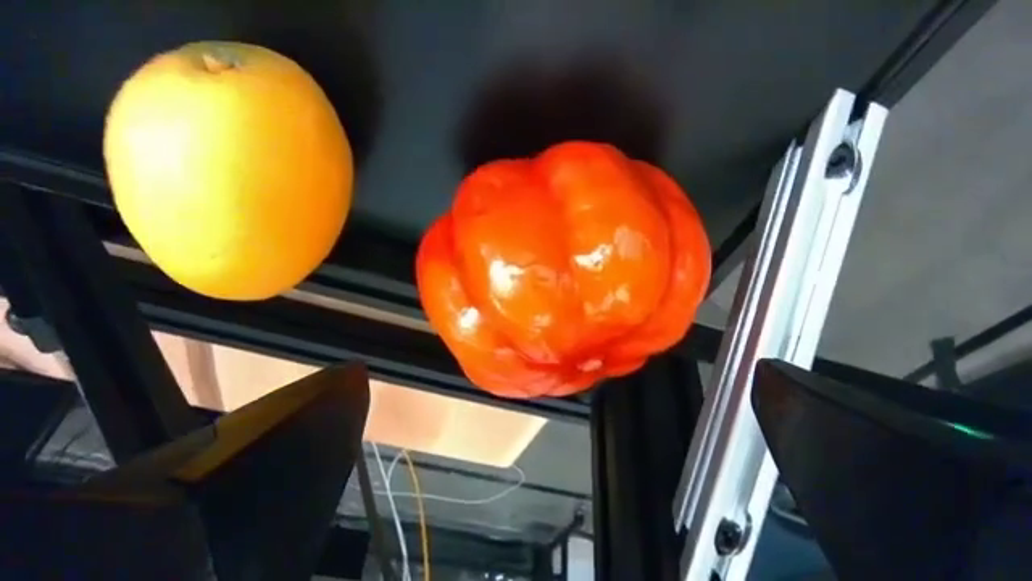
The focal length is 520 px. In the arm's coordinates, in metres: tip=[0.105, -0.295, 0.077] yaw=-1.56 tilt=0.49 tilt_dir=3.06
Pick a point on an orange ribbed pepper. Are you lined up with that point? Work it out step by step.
Orange ribbed pepper: pixel (565, 267)
Where the gripper would land: (566, 294)
Gap right in the picture ≈ 0.000 m
Gap up in the picture ≈ 0.005 m
Picture right, in the arm's axes = (cos(yaw), sin(yaw)) = (cos(-1.56), sin(-1.56)) = (0.011, -1.000)
Picture up, in the arm's axes = (-sin(yaw), cos(yaw)) = (1.000, 0.011)
Move = gap right * picture right + gap up * picture up = 0.000 * (0.011, -1.000) + 0.005 * (1.000, 0.011) = (0.005, 0.000) m
Goal = tip + move = (0.105, -0.295) + (0.005, 0.000) = (0.110, -0.295) m
Length of the move = sqrt(0.005^2 + 0.000^2) = 0.005 m
Lined up (within 0.02 m)? 0.005 < 0.02, so yes
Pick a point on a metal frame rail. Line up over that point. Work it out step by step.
Metal frame rail: pixel (774, 325)
Where the gripper would land: (566, 294)
Gap right in the picture ≈ 0.059 m
Gap up in the picture ≈ -0.018 m
Picture right, in the arm's axes = (cos(yaw), sin(yaw)) = (cos(-1.56), sin(-1.56)) = (0.011, -1.000)
Picture up, in the arm's axes = (-sin(yaw), cos(yaw)) = (1.000, 0.011)
Move = gap right * picture right + gap up * picture up = 0.059 * (0.011, -1.000) + (-0.018) * (1.000, 0.011) = (-0.017, -0.059) m
Goal = tip + move = (0.105, -0.295) + (-0.017, -0.059) = (0.088, -0.354) m
Length of the move = sqrt((-0.017)^2 + (-0.059)^2) = 0.061 m
Already lined up (within 0.02 m)? 0.061 >= 0.02, so no
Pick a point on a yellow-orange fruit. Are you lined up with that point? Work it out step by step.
Yellow-orange fruit: pixel (231, 168)
Where the gripper would land: (566, 294)
Gap right in the picture ≈ -0.080 m
Gap up in the picture ≈ 0.024 m
Picture right, in the arm's axes = (cos(yaw), sin(yaw)) = (cos(-1.56), sin(-1.56)) = (0.011, -1.000)
Picture up, in the arm's axes = (-sin(yaw), cos(yaw)) = (1.000, 0.011)
Move = gap right * picture right + gap up * picture up = -0.080 * (0.011, -1.000) + 0.024 * (1.000, 0.011) = (0.023, 0.080) m
Goal = tip + move = (0.105, -0.295) + (0.023, 0.080) = (0.128, -0.215) m
Length of the move = sqrt(0.023^2 + 0.080^2) = 0.083 m
Lined up (within 0.02 m)? 0.083 >= 0.02, so no
